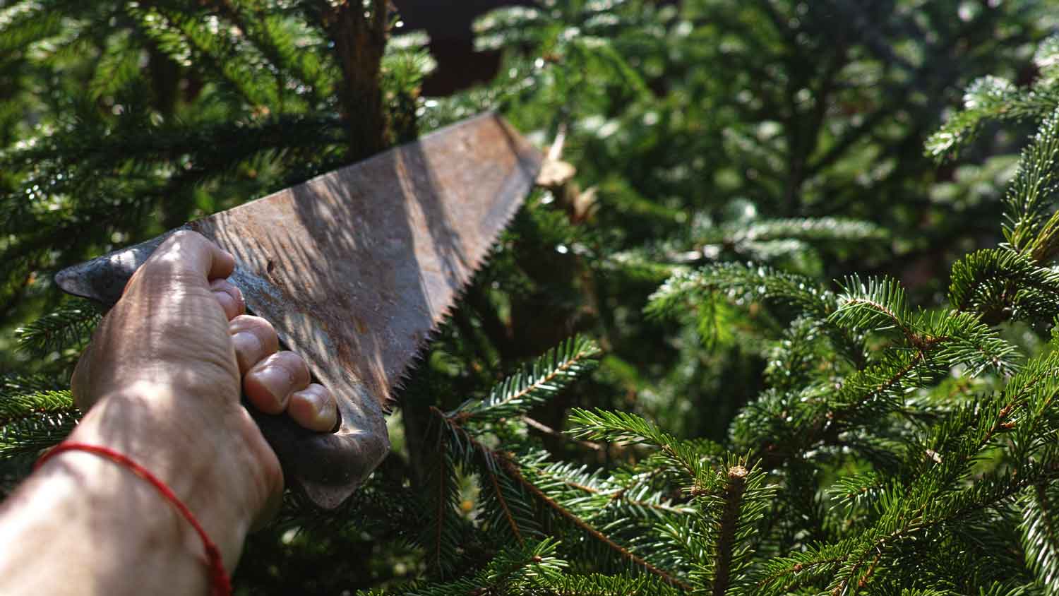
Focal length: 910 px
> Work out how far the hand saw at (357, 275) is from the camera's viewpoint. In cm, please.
Looks like 53.8 cm.
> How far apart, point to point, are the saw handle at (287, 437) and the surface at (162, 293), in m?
0.086 m
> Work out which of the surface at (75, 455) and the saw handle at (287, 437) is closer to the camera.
The surface at (75, 455) is closer to the camera.
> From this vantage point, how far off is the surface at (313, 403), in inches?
It's about 16.3 in away.
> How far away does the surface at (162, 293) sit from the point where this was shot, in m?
Roughly 0.409 m from the viewpoint.
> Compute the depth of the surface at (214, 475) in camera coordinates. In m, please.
Roughly 0.366 m.
